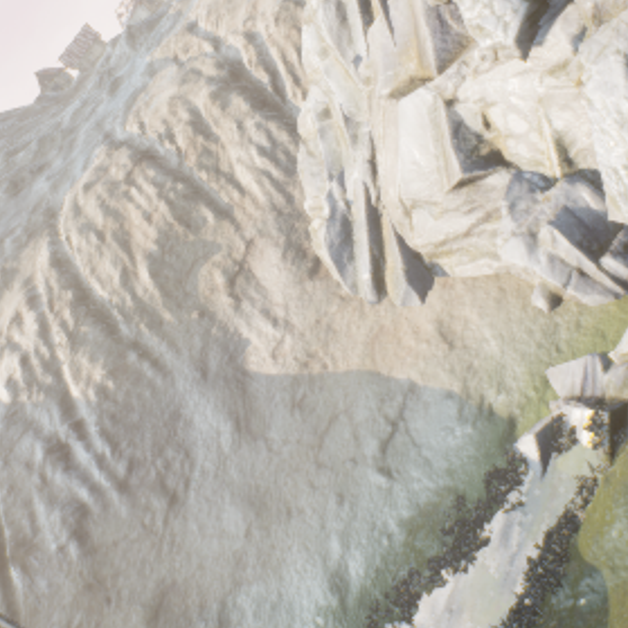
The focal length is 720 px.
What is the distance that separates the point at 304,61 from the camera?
3557 cm

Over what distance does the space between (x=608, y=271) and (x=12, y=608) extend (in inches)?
1123

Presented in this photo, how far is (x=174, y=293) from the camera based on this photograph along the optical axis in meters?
38.9

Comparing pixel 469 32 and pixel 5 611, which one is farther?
pixel 5 611

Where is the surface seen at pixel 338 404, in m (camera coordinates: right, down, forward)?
(0.79, 3.20, 29.36)

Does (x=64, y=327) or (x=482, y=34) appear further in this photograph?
(x=64, y=327)

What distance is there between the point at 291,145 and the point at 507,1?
16.7 metres

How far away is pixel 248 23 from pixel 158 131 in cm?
951

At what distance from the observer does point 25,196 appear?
2440 inches

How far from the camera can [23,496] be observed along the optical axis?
3665 centimetres

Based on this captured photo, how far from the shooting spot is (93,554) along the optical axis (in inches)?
1297

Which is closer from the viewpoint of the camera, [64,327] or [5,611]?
[5,611]

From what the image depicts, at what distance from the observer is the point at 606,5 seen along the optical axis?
20.3m

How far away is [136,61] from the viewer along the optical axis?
68073 millimetres

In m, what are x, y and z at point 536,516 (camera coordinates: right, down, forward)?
(5.60, 4.95, 20.85)

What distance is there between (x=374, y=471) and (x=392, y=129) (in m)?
12.7

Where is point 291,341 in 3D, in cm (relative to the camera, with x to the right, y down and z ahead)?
(-114, 96, 3288)

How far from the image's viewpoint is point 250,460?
1222 inches

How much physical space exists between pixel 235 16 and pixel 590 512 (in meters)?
40.0

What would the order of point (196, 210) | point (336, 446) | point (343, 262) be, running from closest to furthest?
1. point (336, 446)
2. point (343, 262)
3. point (196, 210)

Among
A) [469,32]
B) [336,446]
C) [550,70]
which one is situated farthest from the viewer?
[336,446]

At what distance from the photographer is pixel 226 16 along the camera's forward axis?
159ft

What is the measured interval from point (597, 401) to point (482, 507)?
4353mm
